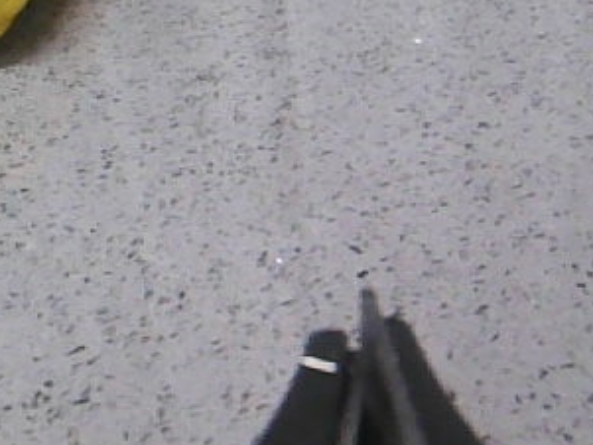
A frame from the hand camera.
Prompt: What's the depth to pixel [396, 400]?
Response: 9.4 centimeters

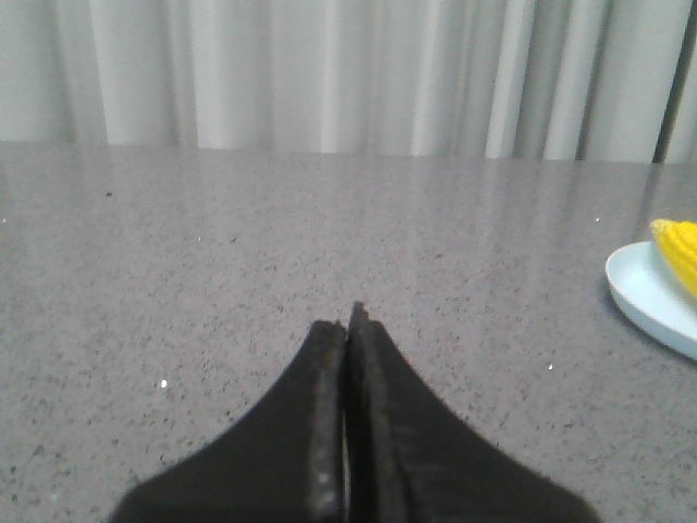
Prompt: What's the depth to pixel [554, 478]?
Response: 24.9 centimeters

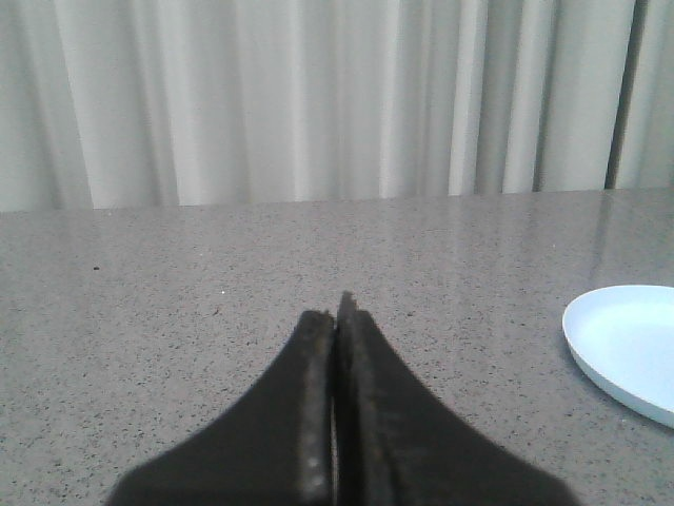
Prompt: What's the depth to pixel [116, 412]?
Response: 36.8 centimeters

